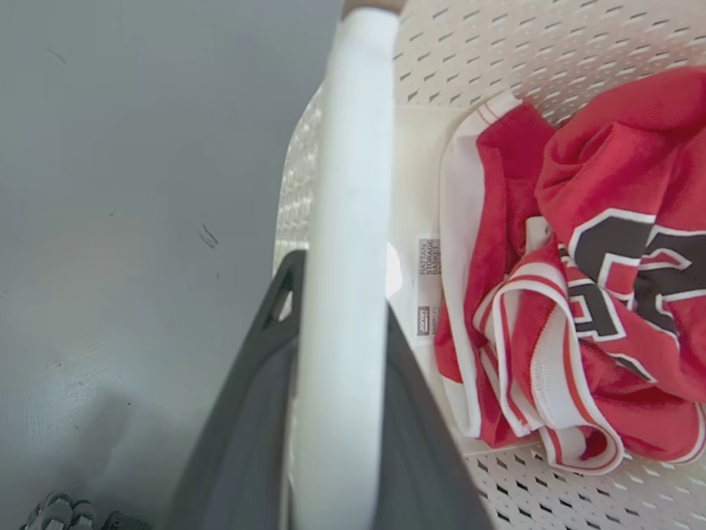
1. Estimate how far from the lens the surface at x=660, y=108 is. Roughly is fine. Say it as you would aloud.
sixteen centimetres
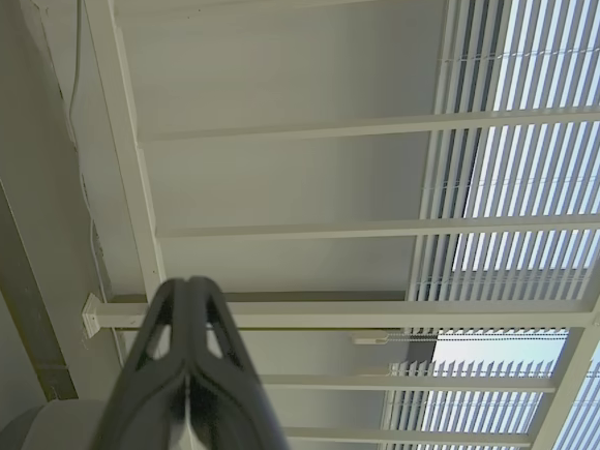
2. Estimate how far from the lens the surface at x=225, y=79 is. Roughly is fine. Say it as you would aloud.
one hundred four centimetres
